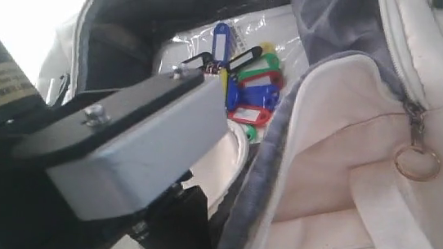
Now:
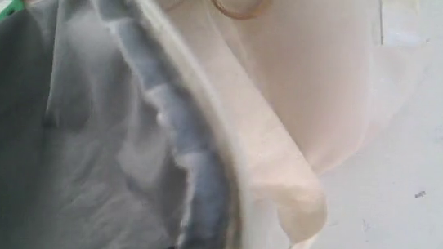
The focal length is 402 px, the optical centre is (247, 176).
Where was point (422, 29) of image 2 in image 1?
out of view
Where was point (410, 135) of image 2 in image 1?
out of view
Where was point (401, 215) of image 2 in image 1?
out of view
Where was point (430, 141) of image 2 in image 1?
out of view
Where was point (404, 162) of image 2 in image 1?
out of view
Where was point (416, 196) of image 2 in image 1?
out of view
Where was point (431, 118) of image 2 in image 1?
out of view
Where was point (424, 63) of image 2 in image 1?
out of view
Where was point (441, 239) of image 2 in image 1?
out of view
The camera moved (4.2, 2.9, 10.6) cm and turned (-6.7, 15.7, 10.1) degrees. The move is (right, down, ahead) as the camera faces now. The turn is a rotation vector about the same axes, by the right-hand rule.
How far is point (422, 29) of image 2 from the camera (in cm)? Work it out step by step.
Match in image 1: out of view, so can't triangulate
Estimated depth ≈ 29.5 cm
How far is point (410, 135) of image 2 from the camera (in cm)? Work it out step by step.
Match in image 1: out of view, so can't triangulate
Estimated depth ≈ 27.9 cm
